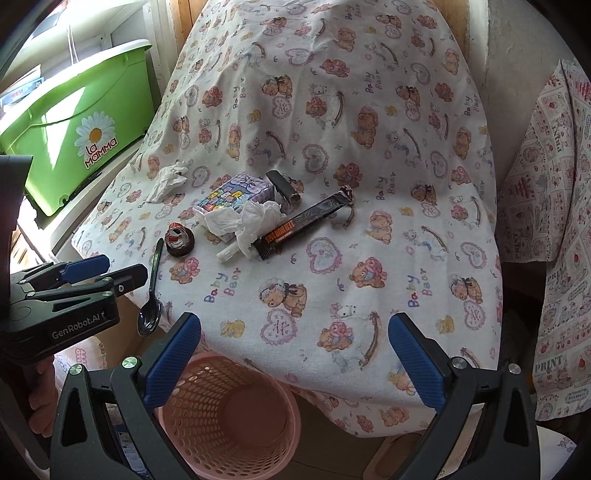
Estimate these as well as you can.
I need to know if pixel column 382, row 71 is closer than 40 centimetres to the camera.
Yep.

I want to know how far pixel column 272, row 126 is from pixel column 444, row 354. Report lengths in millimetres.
270 millimetres.

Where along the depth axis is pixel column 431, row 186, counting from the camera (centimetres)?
23.7 centimetres.

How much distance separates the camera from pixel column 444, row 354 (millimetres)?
68 millimetres.

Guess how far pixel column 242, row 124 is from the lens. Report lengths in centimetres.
24.3 centimetres.

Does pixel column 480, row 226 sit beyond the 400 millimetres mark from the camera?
Nope.

